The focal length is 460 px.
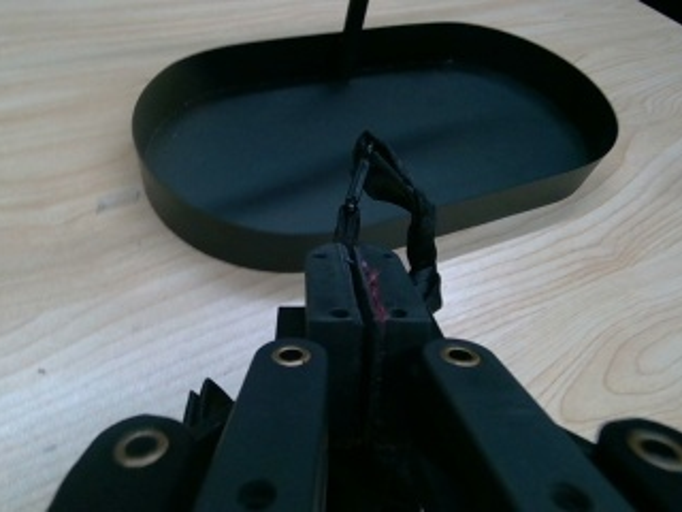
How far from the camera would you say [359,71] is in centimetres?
33.2

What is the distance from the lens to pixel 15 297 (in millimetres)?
186

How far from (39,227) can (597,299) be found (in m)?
0.28

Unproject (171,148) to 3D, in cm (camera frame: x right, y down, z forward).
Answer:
(-9.5, -6.0, 25.2)

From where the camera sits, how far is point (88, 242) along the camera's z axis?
0.21 metres

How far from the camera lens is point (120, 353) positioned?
18.2cm

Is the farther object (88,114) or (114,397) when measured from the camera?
(88,114)

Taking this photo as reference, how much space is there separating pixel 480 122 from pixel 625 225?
0.11m

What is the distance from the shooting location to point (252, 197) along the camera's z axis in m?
0.24

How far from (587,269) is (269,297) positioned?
0.17 meters

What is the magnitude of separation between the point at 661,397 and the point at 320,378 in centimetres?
21.5

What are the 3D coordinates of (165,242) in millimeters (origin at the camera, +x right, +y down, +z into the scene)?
(-85, -7, 218)

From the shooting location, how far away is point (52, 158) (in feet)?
0.77

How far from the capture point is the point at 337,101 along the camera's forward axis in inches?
12.06

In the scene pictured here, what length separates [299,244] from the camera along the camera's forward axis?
202mm

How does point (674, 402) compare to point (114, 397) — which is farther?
point (674, 402)

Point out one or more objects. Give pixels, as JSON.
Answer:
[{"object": "black strap", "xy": [397, 201]}]

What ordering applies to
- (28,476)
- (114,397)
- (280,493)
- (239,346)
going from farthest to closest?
(239,346)
(114,397)
(28,476)
(280,493)
